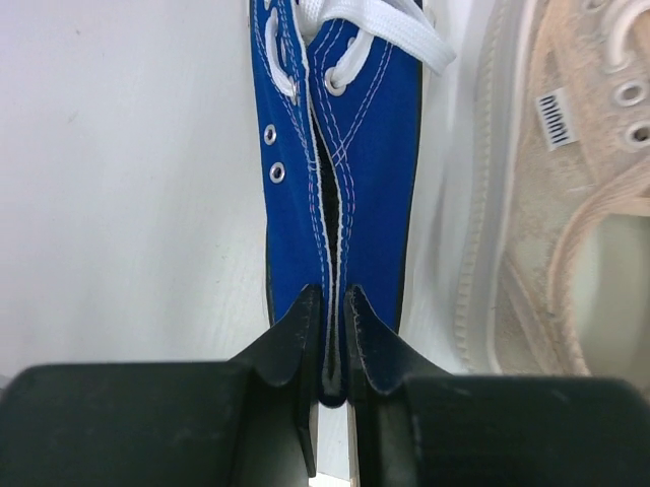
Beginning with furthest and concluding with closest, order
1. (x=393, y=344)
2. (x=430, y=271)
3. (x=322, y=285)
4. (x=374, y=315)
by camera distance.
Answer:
(x=430, y=271) → (x=322, y=285) → (x=374, y=315) → (x=393, y=344)

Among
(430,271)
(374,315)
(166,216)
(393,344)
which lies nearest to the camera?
(393,344)

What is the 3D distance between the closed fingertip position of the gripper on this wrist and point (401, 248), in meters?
0.03

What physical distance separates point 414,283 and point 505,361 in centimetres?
6.5

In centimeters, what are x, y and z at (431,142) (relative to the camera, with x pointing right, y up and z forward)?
(5.2, 5.3, 20.6)

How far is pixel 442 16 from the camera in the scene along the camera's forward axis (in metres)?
0.21

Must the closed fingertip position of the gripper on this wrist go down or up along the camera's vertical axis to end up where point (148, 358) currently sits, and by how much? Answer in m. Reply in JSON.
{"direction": "down", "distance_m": 0.046}

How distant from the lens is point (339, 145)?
14.5 centimetres

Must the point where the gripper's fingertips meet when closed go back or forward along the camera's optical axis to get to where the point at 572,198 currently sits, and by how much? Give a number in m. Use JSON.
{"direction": "back", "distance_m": 0.022}

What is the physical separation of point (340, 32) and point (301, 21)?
17 millimetres

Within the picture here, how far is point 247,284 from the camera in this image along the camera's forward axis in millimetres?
217

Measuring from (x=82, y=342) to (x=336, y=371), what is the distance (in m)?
0.19

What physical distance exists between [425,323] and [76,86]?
24.4 cm

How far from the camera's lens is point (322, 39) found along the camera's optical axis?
0.15 meters

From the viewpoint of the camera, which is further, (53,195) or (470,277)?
(53,195)

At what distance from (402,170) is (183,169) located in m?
0.13

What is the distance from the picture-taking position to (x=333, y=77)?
0.15 meters

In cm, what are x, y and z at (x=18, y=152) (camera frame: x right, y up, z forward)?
(-19.0, 5.6, 23.9)

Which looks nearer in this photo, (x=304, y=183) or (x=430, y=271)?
(x=304, y=183)

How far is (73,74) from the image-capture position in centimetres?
23.5

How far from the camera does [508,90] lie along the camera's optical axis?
0.546 feet

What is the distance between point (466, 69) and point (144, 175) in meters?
0.19

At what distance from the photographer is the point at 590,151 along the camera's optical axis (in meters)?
0.13

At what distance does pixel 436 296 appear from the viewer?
0.20 m

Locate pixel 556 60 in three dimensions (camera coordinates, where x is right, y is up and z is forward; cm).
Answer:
(8.5, 6.9, 14.7)

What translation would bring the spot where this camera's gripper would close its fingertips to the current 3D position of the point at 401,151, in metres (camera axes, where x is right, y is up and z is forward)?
(0.028, 0.056, 0.009)

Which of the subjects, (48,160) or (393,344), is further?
(48,160)
